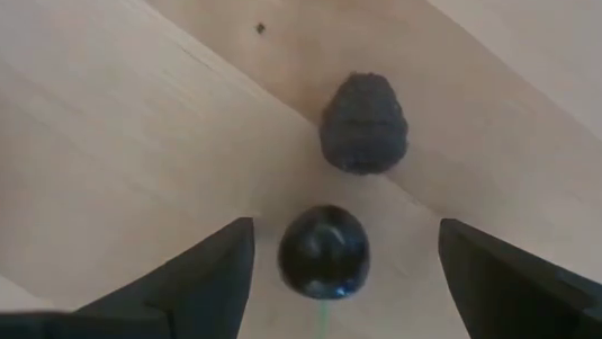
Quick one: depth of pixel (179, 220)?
115 mm
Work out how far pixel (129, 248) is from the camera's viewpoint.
117 mm
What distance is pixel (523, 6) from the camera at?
105 mm
